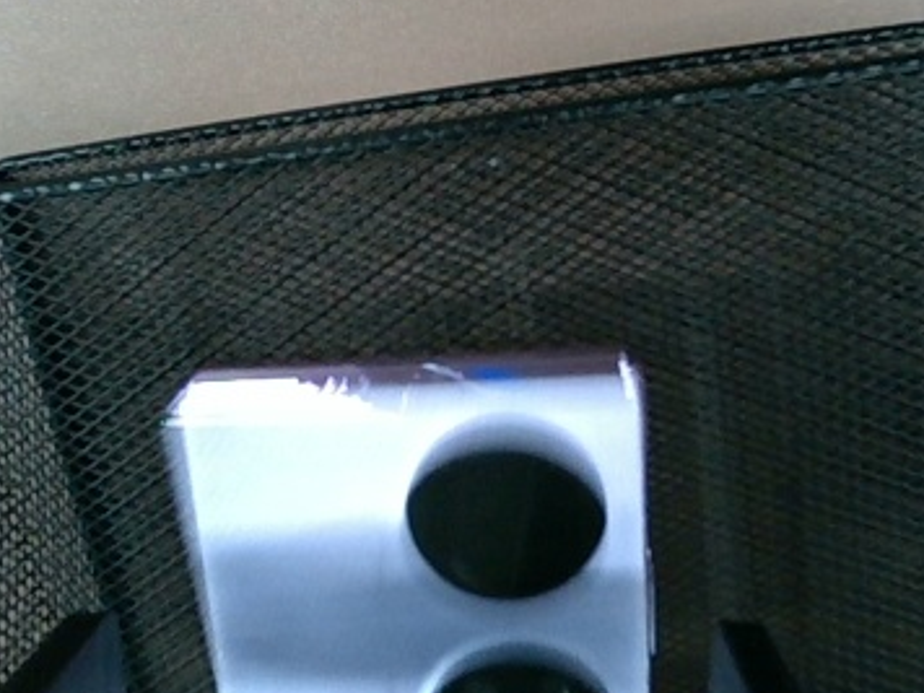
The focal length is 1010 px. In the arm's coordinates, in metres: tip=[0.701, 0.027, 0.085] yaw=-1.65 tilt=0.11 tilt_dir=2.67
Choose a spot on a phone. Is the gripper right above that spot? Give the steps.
Phone: pixel (315, 629)
Going straight down, the gripper lands at: (425, 644)
Gap right in the image ~ -0.018 m
Gap up in the image ~ 0.003 m
Image right, in the arm's axes = (cos(yaw), sin(yaw)) = (cos(-1.65), sin(-1.65)) = (-0.079, -0.997)
Image up, in the arm's axes = (-sin(yaw), cos(yaw)) = (0.997, -0.079)
Move = gap right * image right + gap up * image up = -0.018 * (-0.079, -0.997) + 0.003 * (0.997, -0.079) = (0.004, 0.018) m
New position = tip + move = (0.701, 0.027) + (0.004, 0.018) = (0.705, 0.045) m
Length of the move = sqrt(0.004**2 + 0.018**2) = 0.018 m
Lined up (within 0.02 m)? 0.018 < 0.02, so yes
